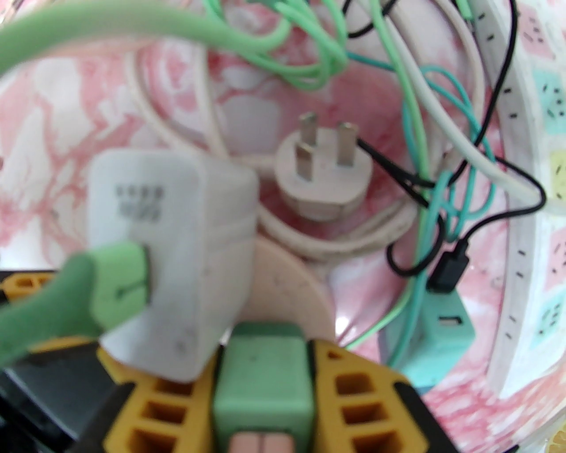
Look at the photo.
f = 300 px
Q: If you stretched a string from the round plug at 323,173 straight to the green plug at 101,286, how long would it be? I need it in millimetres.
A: approximately 81 mm
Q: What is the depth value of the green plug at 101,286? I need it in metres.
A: approximately 0.047 m
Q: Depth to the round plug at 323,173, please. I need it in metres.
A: approximately 0.103 m
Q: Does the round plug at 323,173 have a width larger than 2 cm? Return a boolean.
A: true
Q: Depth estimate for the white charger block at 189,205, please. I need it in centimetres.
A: approximately 5.2 cm
